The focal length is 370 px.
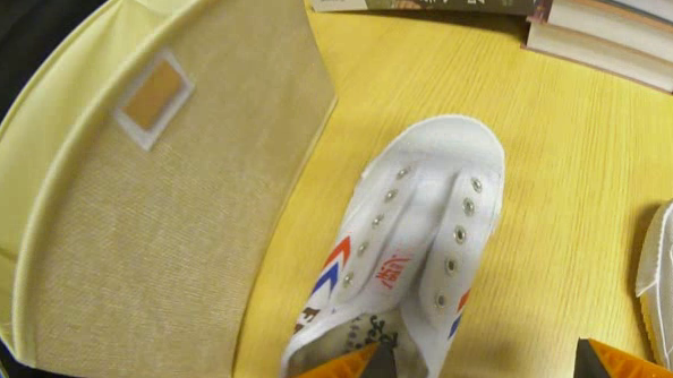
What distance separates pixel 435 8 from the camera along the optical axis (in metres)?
0.34

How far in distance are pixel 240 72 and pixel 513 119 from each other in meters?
0.21

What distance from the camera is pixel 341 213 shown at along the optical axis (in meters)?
0.28

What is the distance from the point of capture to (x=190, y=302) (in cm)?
19.9

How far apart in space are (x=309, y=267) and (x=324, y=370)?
14.0 centimetres

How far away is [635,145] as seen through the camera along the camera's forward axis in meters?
0.23

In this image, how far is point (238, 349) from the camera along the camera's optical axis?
250 millimetres

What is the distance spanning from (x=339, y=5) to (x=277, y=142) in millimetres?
251

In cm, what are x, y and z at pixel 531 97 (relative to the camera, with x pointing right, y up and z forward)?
(16.2, 9.4, 28.1)

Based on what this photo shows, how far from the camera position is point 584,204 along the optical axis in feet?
0.72

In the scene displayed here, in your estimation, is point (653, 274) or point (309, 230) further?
point (309, 230)

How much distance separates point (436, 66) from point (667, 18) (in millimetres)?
227

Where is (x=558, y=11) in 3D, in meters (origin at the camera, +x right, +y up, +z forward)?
(0.177, 0.189, 0.254)

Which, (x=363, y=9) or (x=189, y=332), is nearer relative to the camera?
(x=189, y=332)

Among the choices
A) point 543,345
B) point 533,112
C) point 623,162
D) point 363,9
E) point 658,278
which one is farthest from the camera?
point 363,9

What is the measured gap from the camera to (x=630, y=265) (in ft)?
0.61

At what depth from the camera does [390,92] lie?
32.6cm

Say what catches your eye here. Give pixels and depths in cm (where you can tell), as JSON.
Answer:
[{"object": "box", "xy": [152, 177]}, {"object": "round wooden bench", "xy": [548, 154], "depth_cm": 24.9}]
